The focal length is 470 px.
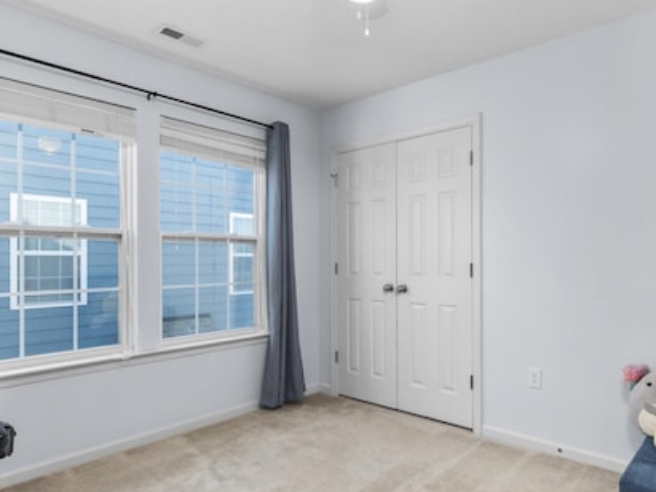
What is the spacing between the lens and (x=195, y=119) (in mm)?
3434

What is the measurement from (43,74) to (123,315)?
1.48 meters

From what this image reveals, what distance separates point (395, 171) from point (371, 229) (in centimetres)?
51

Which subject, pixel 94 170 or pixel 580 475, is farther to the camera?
pixel 94 170

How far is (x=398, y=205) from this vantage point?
12.3 ft

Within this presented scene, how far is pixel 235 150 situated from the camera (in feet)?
12.2

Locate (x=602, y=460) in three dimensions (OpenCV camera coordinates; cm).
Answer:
(157, 123, 264)

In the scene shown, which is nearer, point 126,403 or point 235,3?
point 235,3

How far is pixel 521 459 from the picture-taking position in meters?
2.78

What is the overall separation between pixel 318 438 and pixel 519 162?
2241 millimetres

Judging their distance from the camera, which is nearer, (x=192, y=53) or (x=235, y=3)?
(x=235, y=3)

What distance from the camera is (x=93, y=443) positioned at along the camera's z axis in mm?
2839

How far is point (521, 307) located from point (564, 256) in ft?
1.38

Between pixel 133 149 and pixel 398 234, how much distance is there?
199 centimetres

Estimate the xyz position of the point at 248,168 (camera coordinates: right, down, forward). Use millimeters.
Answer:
(-636, -617, 3840)

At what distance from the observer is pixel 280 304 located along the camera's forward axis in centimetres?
381

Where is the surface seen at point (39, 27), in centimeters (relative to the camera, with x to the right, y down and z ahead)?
(-159, -120, 269)

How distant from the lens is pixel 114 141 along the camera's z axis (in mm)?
3102

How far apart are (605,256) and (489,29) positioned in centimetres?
147

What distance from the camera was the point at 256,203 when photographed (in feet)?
12.9

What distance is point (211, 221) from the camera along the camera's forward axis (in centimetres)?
365
